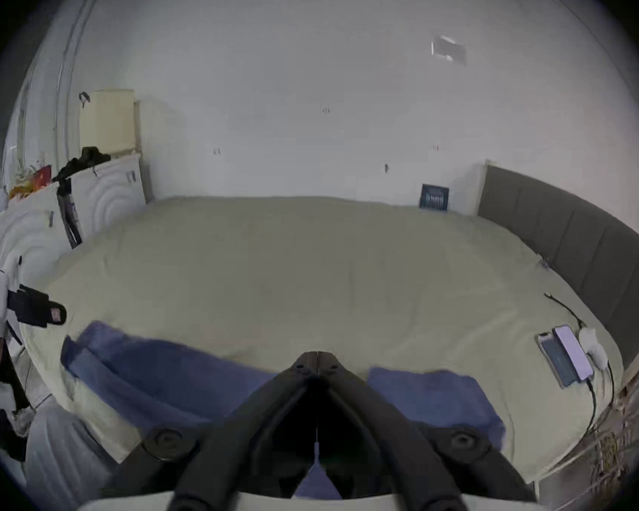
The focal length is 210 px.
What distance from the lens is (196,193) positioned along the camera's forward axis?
3.989 ft

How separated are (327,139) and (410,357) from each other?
1.061 m

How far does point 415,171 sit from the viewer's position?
1037 millimetres

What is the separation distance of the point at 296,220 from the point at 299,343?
518 mm

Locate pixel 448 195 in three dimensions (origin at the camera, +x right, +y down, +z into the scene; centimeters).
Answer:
(75.0, -35.4, 106.7)

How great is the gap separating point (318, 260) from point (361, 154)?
0.786m

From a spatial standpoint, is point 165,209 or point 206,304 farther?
point 165,209

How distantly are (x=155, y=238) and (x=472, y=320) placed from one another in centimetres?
93.4

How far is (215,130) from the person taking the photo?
3.338ft

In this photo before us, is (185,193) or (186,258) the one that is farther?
(185,193)

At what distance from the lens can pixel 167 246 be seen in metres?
0.551

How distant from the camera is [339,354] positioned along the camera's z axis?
0.289m

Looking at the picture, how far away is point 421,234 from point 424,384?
1.852 ft

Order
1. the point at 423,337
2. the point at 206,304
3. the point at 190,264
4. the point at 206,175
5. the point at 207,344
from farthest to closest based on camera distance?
the point at 206,175 → the point at 190,264 → the point at 206,304 → the point at 423,337 → the point at 207,344

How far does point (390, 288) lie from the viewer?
0.424 meters

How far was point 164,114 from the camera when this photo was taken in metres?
0.959

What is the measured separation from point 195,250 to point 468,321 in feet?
2.228

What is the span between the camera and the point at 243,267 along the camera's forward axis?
46.9cm

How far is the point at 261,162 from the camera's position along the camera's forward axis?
109.9 centimetres

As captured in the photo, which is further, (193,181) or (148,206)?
(193,181)

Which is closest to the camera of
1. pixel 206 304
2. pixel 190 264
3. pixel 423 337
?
pixel 423 337

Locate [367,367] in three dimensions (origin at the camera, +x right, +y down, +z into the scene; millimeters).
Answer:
(67, 158, 270)

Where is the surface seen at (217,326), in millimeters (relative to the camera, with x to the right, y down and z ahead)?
(-170, 117, 318)
